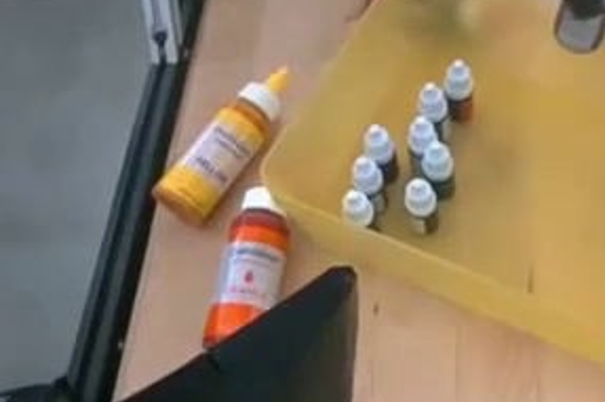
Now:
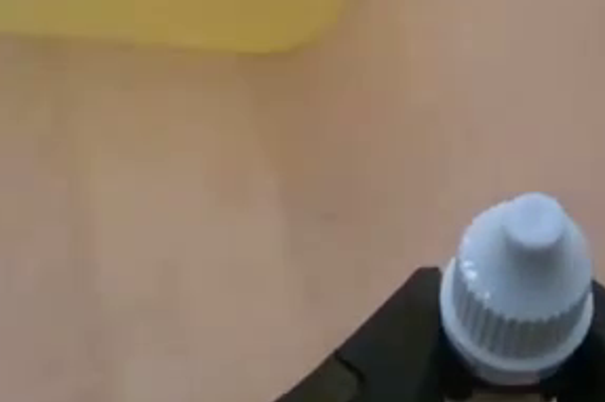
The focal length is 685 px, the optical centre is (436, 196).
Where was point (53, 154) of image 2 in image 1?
[534, 396]
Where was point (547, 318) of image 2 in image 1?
moved
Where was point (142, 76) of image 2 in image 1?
[579, 368]
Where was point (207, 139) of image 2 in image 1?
out of view
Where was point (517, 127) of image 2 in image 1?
out of view
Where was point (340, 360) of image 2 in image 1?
on the gripper
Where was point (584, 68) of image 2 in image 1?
out of view
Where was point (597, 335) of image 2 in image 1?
on the gripper
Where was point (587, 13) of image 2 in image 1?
out of view
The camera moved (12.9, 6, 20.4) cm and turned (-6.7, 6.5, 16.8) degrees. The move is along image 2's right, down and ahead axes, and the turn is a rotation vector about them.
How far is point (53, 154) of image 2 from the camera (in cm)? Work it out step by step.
In image 1: (534, 396)
Lens distortion: small
With the camera's turn undone = (534, 396) rotated by (6.7, -6.5, -16.8) degrees = (495, 286)
Parallax in x = 495 - 53 = 442 px
Pixels from centre = 495 - 436 = 59 px
Depth = (focal length · move right - pixels from centre · move ahead) / parallax = (685 · 12.9 - 59 · 20.4) / 442 = (8836.5 - 1203.6) / 442 = 7632.9 / 442 = 17.3 cm
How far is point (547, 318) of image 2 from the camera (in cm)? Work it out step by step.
In image 1: it moved, so can't triangulate
Estimated depth ≈ 7.8 cm
